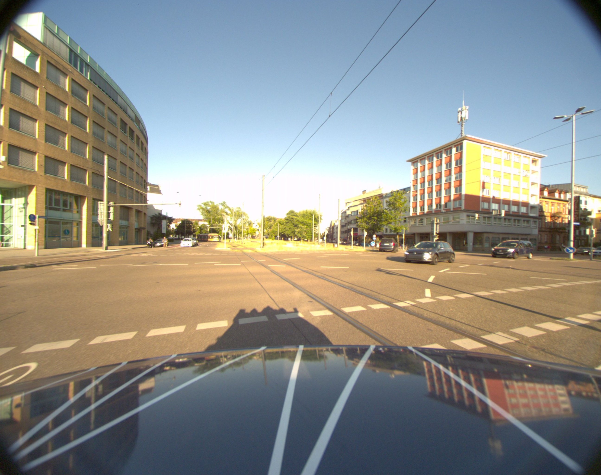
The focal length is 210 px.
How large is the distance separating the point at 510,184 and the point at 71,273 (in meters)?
69.5

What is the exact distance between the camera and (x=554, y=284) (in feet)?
26.4

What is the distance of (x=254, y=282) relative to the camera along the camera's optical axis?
26.0 ft

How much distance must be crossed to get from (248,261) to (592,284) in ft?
54.7

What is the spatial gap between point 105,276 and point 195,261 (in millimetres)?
5447

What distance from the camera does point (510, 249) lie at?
19.9 m

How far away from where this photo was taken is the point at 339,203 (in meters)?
30.1

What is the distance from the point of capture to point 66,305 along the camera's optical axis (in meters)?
5.28

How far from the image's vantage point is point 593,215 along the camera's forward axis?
5977cm

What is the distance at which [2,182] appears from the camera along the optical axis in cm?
2089

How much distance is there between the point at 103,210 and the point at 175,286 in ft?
92.4

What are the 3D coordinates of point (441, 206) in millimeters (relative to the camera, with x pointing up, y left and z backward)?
(8073, -33953, -51174)

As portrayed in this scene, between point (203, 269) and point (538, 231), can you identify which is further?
point (538, 231)

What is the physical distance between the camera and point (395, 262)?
15008mm

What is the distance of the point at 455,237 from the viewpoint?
49.5 m

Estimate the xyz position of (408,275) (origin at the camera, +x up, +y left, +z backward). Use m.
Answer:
(-1.65, -4.98, -9.79)

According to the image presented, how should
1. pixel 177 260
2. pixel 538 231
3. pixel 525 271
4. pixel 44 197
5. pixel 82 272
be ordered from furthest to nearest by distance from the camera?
pixel 538 231, pixel 44 197, pixel 177 260, pixel 525 271, pixel 82 272

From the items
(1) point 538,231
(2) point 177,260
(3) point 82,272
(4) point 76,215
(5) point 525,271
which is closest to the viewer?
(3) point 82,272

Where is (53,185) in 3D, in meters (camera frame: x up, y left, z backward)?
(6.13, 28.13, -23.96)

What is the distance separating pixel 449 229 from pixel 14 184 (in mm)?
64753

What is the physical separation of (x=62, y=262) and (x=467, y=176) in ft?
189

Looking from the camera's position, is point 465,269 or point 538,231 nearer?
point 465,269
